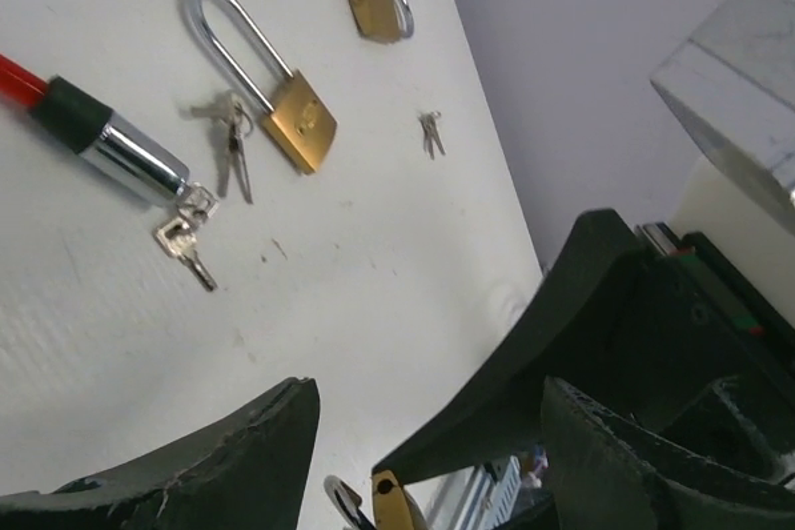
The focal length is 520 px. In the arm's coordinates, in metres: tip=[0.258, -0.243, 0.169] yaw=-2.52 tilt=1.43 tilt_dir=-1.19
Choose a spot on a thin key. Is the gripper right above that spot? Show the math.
Thin key: at (176, 239)
Spot straight below the gripper: (126, 439)
Error right in the picture ≈ -0.003 m
Error up in the picture ≈ 0.098 m
Picture right, in the arm's axes = (cos(yaw), sin(yaw)) = (cos(-2.52), sin(-2.52)) = (-0.813, -0.582)
Picture up, in the arm's axes = (-sin(yaw), cos(yaw)) = (0.582, -0.813)
Move = error right * picture right + error up * picture up = -0.003 * (-0.813, -0.582) + 0.098 * (0.582, -0.813) = (0.059, -0.078) m
New position = tip + move = (0.258, -0.243) + (0.059, -0.078) = (0.317, -0.321) m
Length of the move = sqrt(0.059^2 + (-0.078)^2) = 0.098 m
Lined up (within 0.02 m)? 0.098 >= 0.02, so no
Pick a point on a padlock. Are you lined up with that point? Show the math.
Padlock: at (297, 120)
Spot straight below the gripper: (126, 439)
Error right in the picture ≈ 0.046 m
Error up in the picture ≈ 0.209 m
Picture right, in the arm's axes = (cos(yaw), sin(yaw)) = (cos(-2.52), sin(-2.52)) = (-0.813, -0.582)
Picture up, in the arm's axes = (-sin(yaw), cos(yaw)) = (0.582, -0.813)
Move = error right * picture right + error up * picture up = 0.046 * (-0.813, -0.582) + 0.209 * (0.582, -0.813) = (0.084, -0.197) m
New position = tip + move = (0.258, -0.243) + (0.084, -0.197) = (0.342, -0.440) m
Length of the move = sqrt(0.084^2 + (-0.197)^2) = 0.214 m
Lined up (within 0.02 m)? 0.214 >= 0.02, so no
